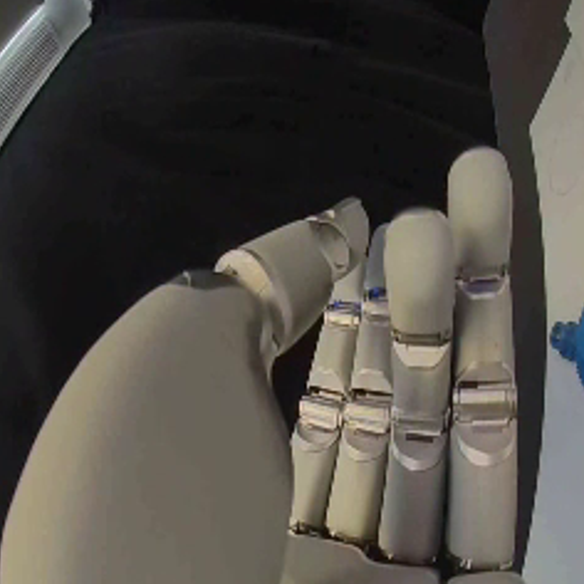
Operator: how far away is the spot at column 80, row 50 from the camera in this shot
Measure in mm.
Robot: 1197 millimetres, roughly.
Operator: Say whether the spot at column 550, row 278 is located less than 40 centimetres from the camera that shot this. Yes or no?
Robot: yes
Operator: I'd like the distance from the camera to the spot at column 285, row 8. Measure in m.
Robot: It's 1.140 metres away.
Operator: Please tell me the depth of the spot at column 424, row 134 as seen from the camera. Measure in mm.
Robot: 922 millimetres, roughly.
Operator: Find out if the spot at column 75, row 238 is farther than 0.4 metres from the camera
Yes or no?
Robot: yes
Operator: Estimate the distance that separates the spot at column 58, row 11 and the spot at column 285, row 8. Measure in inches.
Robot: It comes to 41.2 inches.
